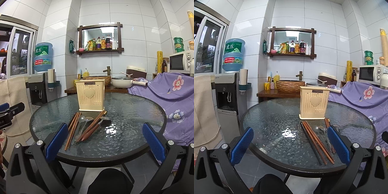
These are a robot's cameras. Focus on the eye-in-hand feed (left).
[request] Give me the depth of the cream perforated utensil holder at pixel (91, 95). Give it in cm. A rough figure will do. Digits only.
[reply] 45
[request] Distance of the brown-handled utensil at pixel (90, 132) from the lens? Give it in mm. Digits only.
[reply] 279
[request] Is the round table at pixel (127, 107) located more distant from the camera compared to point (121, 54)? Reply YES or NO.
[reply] NO
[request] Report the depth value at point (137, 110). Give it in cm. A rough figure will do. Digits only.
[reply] 45
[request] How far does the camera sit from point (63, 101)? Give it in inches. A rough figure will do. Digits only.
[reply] 26
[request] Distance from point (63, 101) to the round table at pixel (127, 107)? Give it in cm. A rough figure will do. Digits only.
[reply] 46
